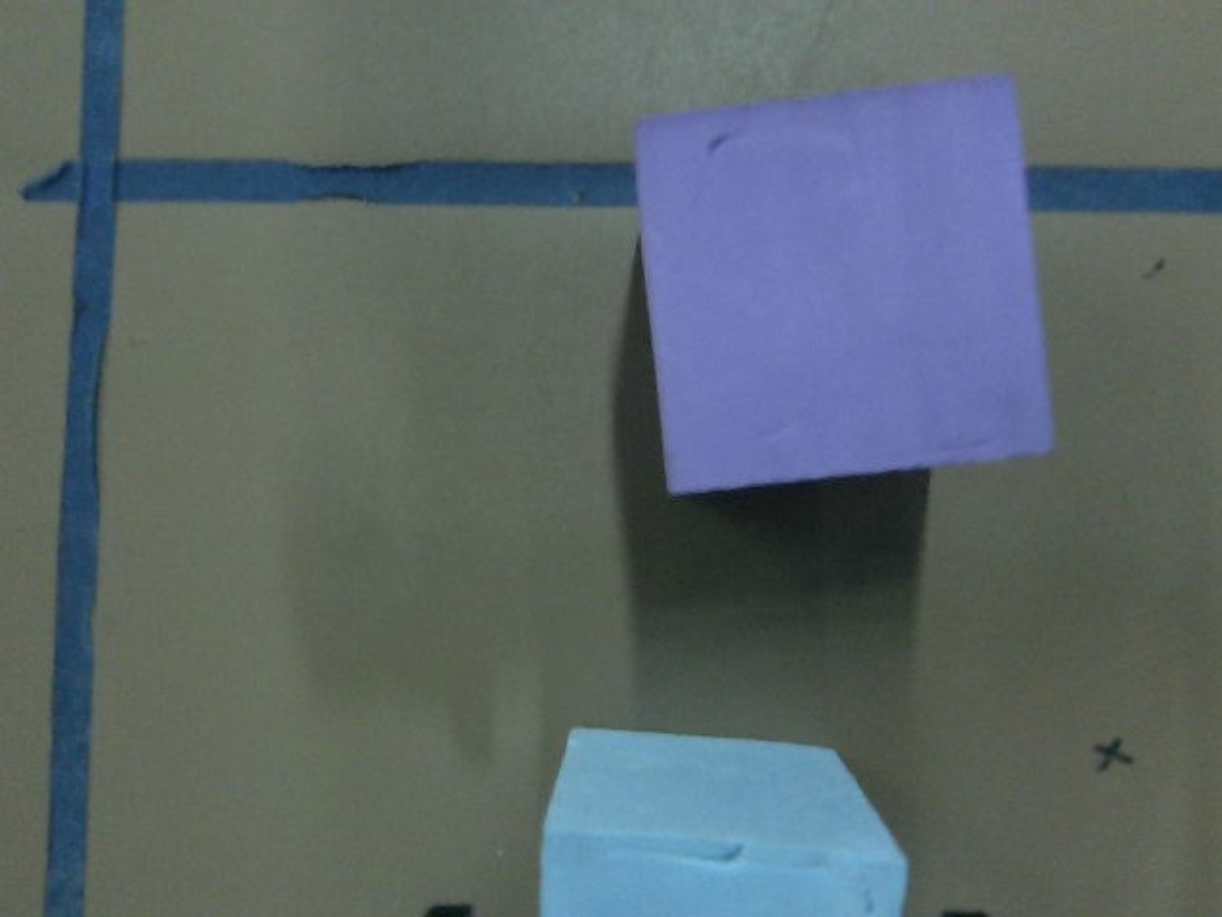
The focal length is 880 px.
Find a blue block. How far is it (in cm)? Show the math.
Location: (716, 831)
Edges: (545, 822), (883, 822)
Size in pixels = 883 - 545 = 338 px
True size ≈ 5.5 cm
Distance = focal length * true size / size in pixels = 880 * 5.5 / 338 = 14.3 cm
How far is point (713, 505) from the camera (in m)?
0.190
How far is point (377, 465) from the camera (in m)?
0.192
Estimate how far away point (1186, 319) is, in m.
0.190
